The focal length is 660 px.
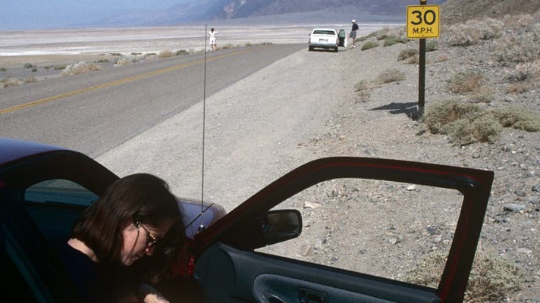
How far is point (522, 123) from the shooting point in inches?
366

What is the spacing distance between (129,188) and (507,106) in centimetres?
934

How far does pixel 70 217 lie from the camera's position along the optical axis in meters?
3.44

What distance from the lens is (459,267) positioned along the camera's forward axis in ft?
7.32

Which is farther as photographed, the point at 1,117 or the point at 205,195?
the point at 1,117

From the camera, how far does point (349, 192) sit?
24.7 ft

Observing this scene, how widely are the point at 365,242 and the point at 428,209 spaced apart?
0.99 metres

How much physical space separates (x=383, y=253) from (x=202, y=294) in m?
2.76

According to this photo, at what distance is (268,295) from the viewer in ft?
9.37

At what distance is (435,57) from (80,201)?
1975 cm

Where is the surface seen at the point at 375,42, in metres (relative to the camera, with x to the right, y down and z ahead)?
(6.73, -7.05, 43.20)

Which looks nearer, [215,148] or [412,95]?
[215,148]

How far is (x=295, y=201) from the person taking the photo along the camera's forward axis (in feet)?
24.4

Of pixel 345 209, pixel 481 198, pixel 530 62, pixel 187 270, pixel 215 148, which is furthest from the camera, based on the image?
pixel 530 62

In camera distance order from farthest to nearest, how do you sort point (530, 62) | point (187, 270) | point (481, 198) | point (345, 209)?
point (530, 62) > point (345, 209) > point (187, 270) > point (481, 198)

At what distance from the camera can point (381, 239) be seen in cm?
582

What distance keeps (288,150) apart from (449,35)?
2153 cm

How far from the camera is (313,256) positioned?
5.63 meters

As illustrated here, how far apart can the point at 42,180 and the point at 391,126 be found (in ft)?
30.9

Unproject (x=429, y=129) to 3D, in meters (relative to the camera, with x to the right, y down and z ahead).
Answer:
(2.45, -0.33, 10.38)

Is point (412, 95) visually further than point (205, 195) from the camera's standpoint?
Yes

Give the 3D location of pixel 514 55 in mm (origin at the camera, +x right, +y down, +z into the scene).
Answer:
(5977, -2351, 16659)

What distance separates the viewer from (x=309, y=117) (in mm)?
14068
